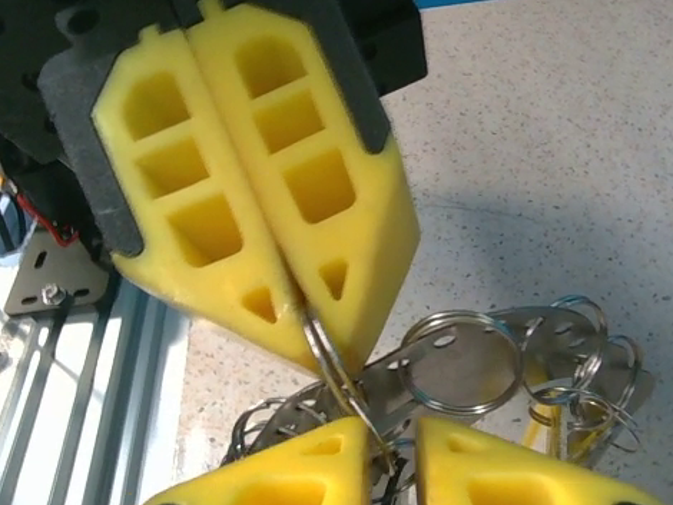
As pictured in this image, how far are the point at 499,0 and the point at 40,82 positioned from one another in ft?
1.900

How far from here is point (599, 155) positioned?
1.344 feet

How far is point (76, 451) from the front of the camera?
12.82 inches

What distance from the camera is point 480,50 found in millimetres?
520

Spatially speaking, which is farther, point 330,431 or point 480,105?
point 480,105

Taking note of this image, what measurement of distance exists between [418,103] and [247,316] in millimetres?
423

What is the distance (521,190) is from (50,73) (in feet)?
1.152

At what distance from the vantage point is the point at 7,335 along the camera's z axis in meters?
0.384

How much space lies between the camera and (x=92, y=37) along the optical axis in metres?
0.103

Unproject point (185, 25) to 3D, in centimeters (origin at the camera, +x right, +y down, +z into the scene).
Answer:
(-2.6, -4.0, 9.8)

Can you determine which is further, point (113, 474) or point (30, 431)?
point (30, 431)

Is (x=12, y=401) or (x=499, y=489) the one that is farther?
(x=12, y=401)

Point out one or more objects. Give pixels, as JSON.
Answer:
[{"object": "keyring", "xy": [341, 382]}]

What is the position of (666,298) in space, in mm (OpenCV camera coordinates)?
(201, 28, 325)

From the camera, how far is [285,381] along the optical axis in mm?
330

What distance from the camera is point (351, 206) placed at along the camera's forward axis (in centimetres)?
9.2

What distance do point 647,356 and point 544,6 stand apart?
0.409m

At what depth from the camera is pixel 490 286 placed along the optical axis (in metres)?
0.350
